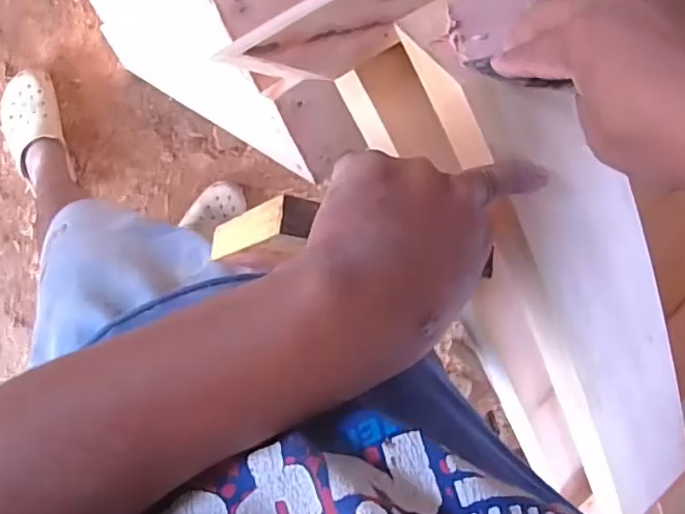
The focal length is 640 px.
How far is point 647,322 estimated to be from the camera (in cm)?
46.8

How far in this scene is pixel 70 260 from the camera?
1.797 feet

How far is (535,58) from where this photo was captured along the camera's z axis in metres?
0.290

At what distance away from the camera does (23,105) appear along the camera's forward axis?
1.040 meters

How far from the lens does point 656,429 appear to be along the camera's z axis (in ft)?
1.679

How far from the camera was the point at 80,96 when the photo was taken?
3.717 ft

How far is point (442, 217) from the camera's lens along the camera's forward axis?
0.292 meters

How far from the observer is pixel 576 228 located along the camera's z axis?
1.336 ft

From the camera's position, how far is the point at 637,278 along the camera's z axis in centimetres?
44.7
